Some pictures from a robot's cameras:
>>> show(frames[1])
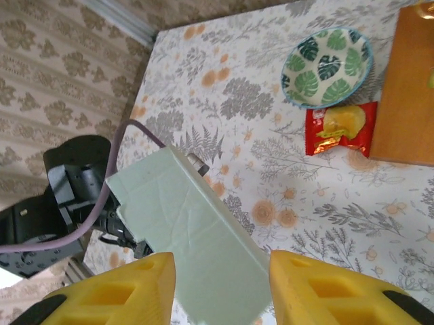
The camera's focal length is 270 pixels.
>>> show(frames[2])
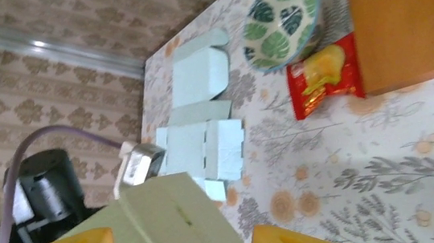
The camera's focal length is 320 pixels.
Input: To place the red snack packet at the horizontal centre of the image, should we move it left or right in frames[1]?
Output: left
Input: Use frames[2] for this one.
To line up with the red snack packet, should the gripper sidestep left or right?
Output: right
